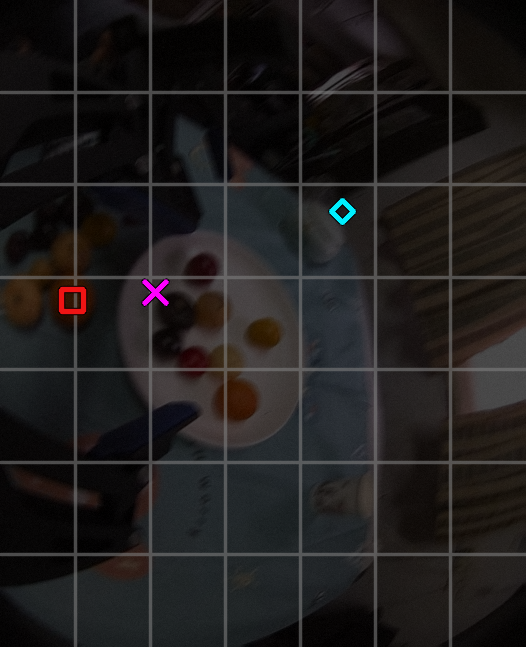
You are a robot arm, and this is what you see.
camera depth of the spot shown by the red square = 6.3 inches
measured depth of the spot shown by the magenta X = 9.7 inches
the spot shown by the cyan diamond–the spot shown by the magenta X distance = 60.1 inches
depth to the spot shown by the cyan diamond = 57.2 inches
